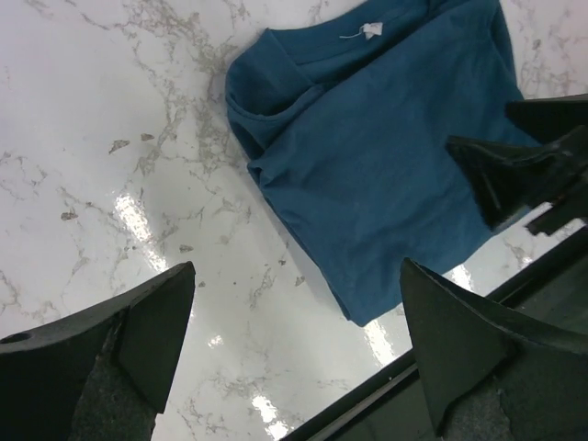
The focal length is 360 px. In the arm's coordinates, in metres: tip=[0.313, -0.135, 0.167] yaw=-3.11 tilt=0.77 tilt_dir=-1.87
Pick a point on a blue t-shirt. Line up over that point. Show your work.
Blue t-shirt: pixel (344, 121)
Spot straight below the gripper: (239, 214)
Error right in the image ≈ 0.081 m
Error up in the image ≈ 0.074 m
Image right, in the arm's axes = (cos(yaw), sin(yaw)) = (cos(-3.11), sin(-3.11)) = (-1.000, -0.032)
Image up, in the arm's axes = (-sin(yaw), cos(yaw)) = (0.032, -1.000)
Move = error right × image right + error up × image up = 0.081 × (-1.000, -0.032) + 0.074 × (0.032, -1.000) = (-0.079, -0.077) m
Goal = tip + move = (0.313, -0.135) + (-0.079, -0.077) = (0.234, -0.212) m
Length of the move = √((-0.079)² + (-0.077)²) = 0.110 m
Already lined up (within 0.02 m)? 0.110 ≥ 0.02, so no
